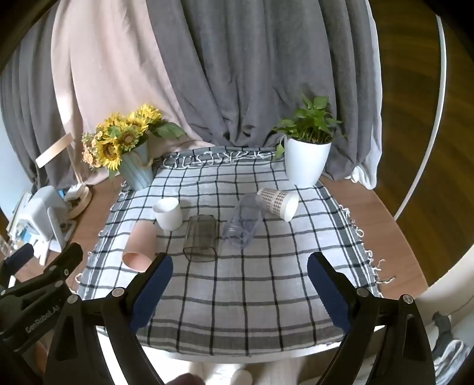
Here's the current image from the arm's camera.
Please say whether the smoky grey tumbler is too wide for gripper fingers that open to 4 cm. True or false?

True

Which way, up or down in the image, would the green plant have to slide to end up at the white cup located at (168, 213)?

down

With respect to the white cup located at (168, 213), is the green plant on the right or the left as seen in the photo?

right

